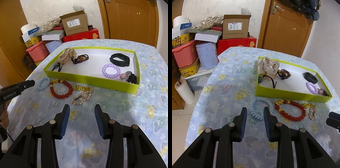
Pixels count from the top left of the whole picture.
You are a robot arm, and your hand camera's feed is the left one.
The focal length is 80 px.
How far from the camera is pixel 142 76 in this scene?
0.179 meters

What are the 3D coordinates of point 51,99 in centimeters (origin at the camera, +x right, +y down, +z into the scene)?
(-8.2, 4.1, 19.0)

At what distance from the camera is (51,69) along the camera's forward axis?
0.272 metres

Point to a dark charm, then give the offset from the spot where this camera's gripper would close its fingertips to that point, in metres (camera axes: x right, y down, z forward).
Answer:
(129, 77), offset (0.111, -0.057, 0.039)

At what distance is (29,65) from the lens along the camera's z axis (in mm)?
767

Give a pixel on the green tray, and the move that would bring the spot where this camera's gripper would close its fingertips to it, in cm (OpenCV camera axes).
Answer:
(91,80), offset (1.9, -4.8, 5.2)

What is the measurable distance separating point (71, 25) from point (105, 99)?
0.819 meters

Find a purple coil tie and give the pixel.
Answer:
(111,71)

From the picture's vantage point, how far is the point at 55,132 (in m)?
0.063

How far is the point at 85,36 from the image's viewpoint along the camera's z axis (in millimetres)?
733

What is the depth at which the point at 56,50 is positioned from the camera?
419 mm

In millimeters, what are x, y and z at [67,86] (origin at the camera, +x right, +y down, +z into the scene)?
(-45, 7, 209)

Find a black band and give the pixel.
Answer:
(120, 59)

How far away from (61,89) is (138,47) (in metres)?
0.384

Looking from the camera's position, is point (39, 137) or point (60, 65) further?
point (60, 65)

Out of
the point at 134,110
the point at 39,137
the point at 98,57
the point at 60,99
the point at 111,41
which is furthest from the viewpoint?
the point at 111,41

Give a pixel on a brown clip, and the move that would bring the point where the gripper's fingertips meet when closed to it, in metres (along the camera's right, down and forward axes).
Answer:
(66, 56), offset (-0.056, -0.135, 0.130)

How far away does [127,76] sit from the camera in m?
0.169

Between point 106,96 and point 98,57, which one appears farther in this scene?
point 98,57

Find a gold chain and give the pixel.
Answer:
(80,88)

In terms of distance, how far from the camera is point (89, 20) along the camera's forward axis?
2.380 ft

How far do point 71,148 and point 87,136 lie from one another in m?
0.037
